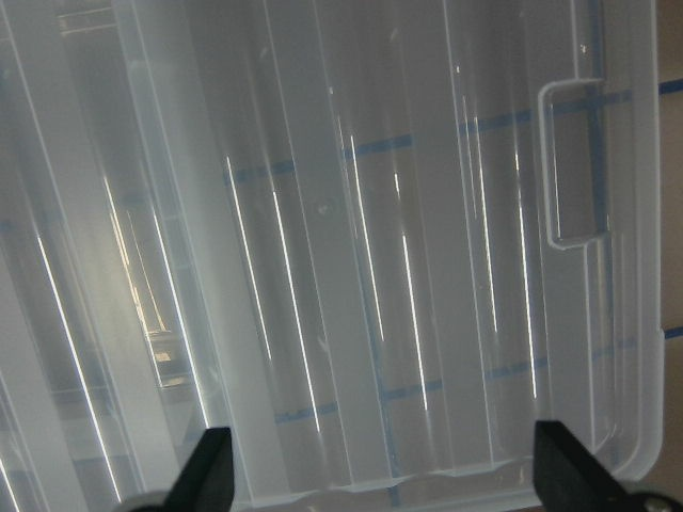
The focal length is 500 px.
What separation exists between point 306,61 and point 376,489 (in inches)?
16.69

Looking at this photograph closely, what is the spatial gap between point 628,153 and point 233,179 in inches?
14.09

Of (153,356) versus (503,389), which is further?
(503,389)

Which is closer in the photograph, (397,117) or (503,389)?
(397,117)

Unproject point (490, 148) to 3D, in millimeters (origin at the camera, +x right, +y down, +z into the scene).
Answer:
(131, -96, 443)

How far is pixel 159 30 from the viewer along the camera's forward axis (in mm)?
401

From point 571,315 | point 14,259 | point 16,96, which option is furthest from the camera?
point 571,315

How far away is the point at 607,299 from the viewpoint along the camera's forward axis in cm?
48.5

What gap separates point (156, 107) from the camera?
41.4 centimetres

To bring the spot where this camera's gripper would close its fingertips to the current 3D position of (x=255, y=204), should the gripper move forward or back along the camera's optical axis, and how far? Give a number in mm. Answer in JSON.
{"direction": "forward", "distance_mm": 279}

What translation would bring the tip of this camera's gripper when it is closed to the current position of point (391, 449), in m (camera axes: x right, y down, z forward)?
(0.037, 0.141, 0.348)

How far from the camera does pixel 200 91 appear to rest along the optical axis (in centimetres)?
41.4

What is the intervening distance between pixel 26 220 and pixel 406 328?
352mm

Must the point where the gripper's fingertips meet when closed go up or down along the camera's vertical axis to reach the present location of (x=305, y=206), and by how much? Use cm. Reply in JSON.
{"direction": "up", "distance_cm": 10.2}

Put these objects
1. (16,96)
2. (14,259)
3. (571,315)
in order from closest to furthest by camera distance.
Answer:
1. (16,96)
2. (14,259)
3. (571,315)

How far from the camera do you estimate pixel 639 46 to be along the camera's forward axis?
1.413 feet

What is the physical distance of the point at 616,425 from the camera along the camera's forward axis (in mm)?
519

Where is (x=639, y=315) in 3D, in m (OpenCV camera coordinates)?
(0.294, 0.059, 0.492)

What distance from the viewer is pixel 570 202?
18.11 inches

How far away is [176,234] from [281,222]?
0.093m

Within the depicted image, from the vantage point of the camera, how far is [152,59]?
0.405m

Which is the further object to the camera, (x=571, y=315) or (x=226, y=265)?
(x=571, y=315)

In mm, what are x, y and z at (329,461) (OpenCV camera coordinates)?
(-15, 209, 505)

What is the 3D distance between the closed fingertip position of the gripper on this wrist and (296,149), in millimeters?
315

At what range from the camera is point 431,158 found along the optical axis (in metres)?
0.442

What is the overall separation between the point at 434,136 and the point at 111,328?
339 mm

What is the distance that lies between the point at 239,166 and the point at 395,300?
188 mm
